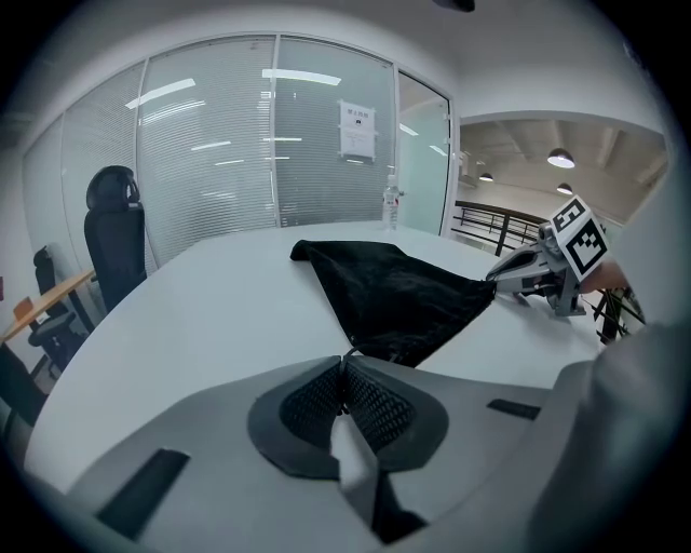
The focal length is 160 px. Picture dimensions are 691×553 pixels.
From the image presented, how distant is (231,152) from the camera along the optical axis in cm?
82.5

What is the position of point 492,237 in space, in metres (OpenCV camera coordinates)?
(2.184, -0.572, 1.833)

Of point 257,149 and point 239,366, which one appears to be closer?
point 239,366

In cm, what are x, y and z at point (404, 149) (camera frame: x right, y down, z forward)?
(68.5, -141.0, 147.2)

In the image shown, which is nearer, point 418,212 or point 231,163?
point 231,163

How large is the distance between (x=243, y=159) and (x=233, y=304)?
1.212 m

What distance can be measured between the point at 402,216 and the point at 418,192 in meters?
0.381

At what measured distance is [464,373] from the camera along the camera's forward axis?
10.9 centimetres

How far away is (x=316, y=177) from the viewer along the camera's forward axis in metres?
1.137

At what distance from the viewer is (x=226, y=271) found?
30.1 centimetres

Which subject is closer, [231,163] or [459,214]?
[231,163]

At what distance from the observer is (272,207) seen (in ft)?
3.638

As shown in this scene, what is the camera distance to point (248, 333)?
0.511ft

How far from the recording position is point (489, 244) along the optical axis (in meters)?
1.656

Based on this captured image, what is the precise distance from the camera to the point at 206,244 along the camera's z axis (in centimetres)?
54.0

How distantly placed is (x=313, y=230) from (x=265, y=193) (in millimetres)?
706

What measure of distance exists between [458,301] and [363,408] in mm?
195

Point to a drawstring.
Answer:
(348, 354)
